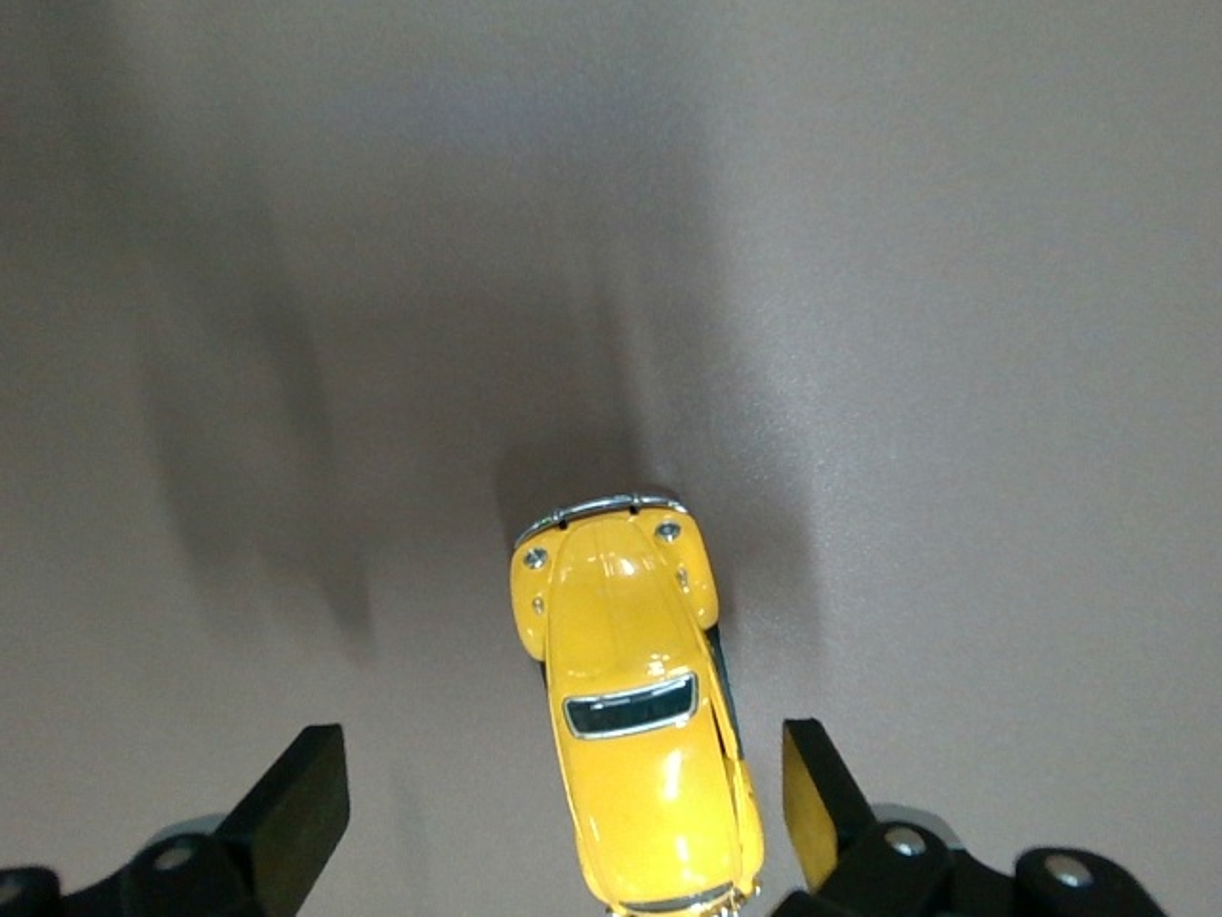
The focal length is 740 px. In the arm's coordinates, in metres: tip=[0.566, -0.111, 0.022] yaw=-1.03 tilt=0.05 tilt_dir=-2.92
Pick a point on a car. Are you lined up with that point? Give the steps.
Car: pixel (638, 736)
Spot straight below the gripper: (567, 730)
Gap right in the picture ~ 0.016 m
Gap up in the picture ~ 0.010 m
Picture right, in the arm's axes = (cos(yaw), sin(yaw)) = (cos(-1.03), sin(-1.03)) = (0.515, -0.857)
Picture up, in the arm's axes = (-sin(yaw), cos(yaw)) = (0.857, 0.515)
Move = gap right * picture right + gap up * picture up = 0.016 * (0.515, -0.857) + 0.010 * (0.857, 0.515) = (0.017, -0.009) m
New position = tip + move = (0.566, -0.111) + (0.017, -0.009) = (0.583, -0.120) m
Length of the move = sqrt(0.017**2 + (-0.009)**2) = 0.019 m
Lined up (within 0.02 m)? 0.019 < 0.02, so yes
